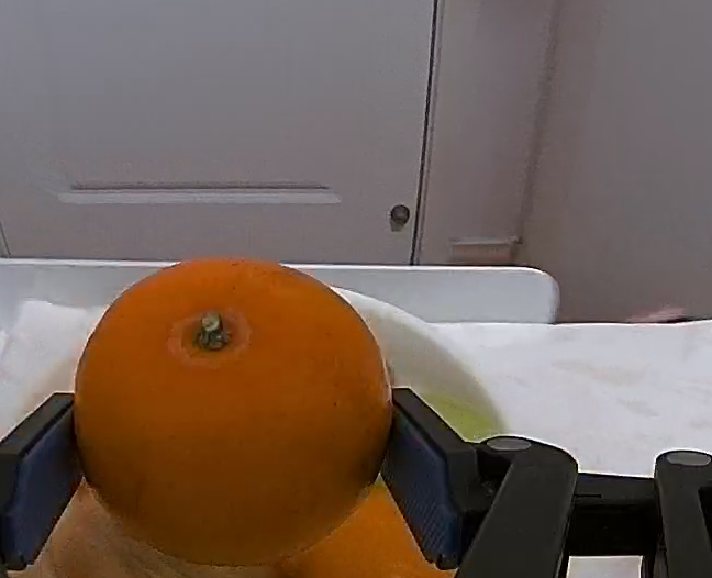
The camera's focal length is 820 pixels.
In terms of distance to the camera, which is greater: pixel column 329, row 475 or pixel column 466, row 69? Answer in a sentence.
Pixel column 466, row 69 sits farther back.
How far into the scene is pixel column 40, row 85, counting from the camera? Roughly is fine. Tell me briefly.
Estimated at 1229mm.
Along the viewing direction, how far away is pixel column 140, row 270? Roughly is fine. Tell me briefly.
361mm from the camera.
Work out how far pixel column 214, row 474 is from pixel column 466, row 69. Roughly is fine. Tell me briefly.
1215mm or so.
So how far away from us is pixel column 90, row 269 in this picture? Roughly is fine. Answer in a sentence.
I'd say 362mm.
which is nearer, pixel column 214, row 474 or pixel column 307, row 23
Answer in a sentence.
I'd say pixel column 214, row 474.
So how far is pixel column 329, row 475 from pixel column 90, row 269? Roughly is fine. Tell me briefly.
Roughly 265mm in a straight line.
